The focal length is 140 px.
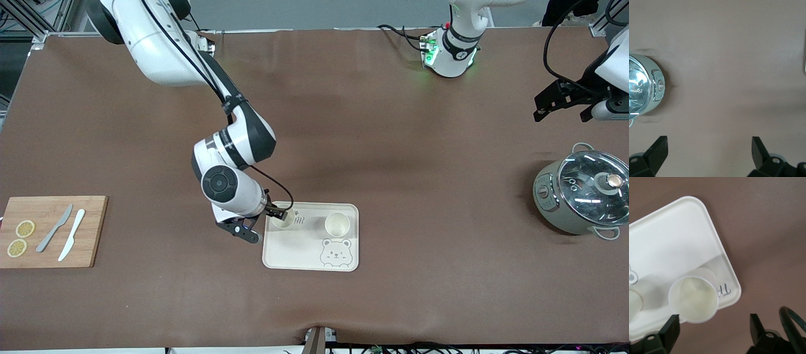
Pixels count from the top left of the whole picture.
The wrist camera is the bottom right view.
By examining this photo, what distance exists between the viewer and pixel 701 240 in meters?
0.271

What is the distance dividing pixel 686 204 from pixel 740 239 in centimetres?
11.5

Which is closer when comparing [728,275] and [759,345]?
[759,345]

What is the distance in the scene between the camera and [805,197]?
0.242 metres

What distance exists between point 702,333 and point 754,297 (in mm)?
149

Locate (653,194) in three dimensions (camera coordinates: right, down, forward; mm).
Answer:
(-116, -129, 261)

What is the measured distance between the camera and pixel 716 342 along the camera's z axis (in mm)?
336

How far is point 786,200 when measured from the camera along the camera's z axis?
246mm

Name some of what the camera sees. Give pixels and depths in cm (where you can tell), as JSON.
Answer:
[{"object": "white cup", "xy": [693, 300]}, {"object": "tray", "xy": [660, 247], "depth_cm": 28.1}]

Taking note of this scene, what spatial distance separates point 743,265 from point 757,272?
32mm

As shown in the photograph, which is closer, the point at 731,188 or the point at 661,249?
the point at 731,188

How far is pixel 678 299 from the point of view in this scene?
247 millimetres

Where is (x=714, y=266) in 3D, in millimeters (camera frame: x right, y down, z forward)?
(-5, 2, 283)

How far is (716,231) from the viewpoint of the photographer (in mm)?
269

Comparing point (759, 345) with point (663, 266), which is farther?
point (663, 266)

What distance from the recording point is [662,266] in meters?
0.292

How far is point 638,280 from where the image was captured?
303 millimetres

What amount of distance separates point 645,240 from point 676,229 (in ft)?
0.215
